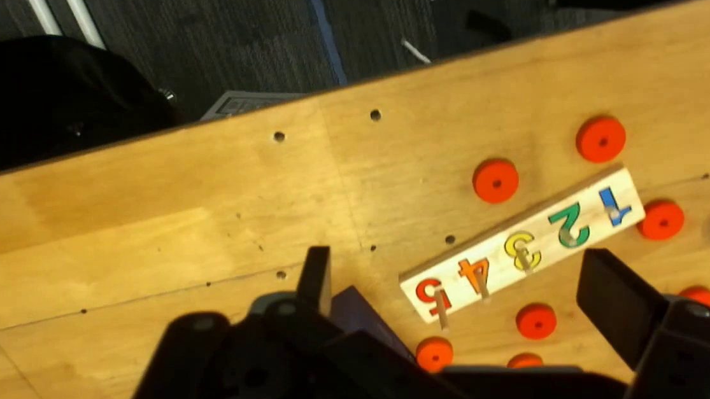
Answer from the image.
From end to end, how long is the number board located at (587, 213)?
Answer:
0.216 metres
